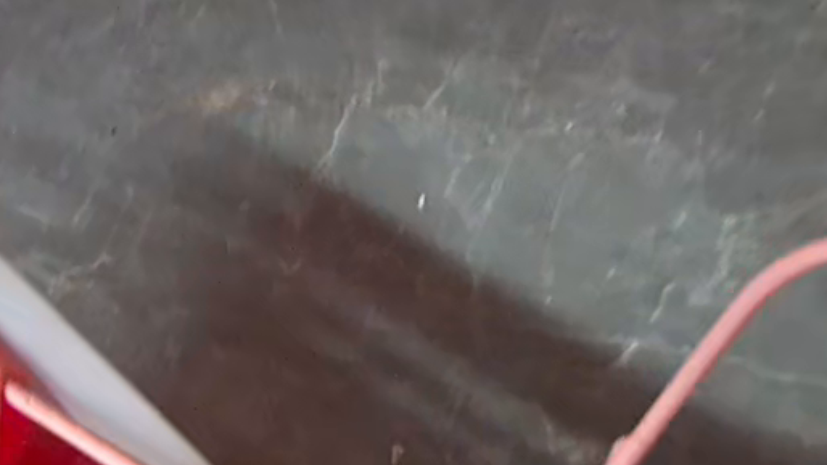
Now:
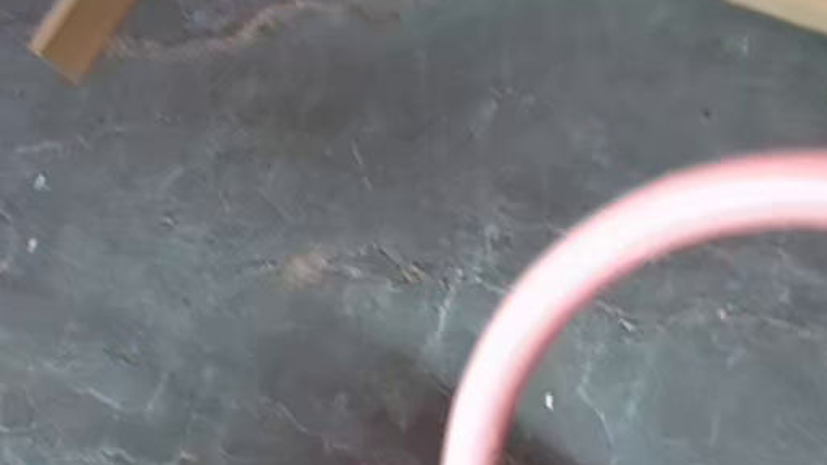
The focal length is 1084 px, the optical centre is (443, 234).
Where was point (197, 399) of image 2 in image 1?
[117, 211]
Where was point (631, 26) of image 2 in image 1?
out of view
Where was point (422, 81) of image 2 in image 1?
out of view
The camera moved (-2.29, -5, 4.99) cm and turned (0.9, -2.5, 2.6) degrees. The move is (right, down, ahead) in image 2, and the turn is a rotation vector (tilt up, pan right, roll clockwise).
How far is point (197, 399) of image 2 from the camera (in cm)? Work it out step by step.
Match in image 1: (117, 211)
Lens distortion: small, but non-square pixels can throw off triangulation
Depth by eye ≈ 37.8 cm
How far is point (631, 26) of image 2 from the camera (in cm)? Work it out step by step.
Match in image 1: out of view, so can't triangulate
Depth by eye ≈ 35.2 cm
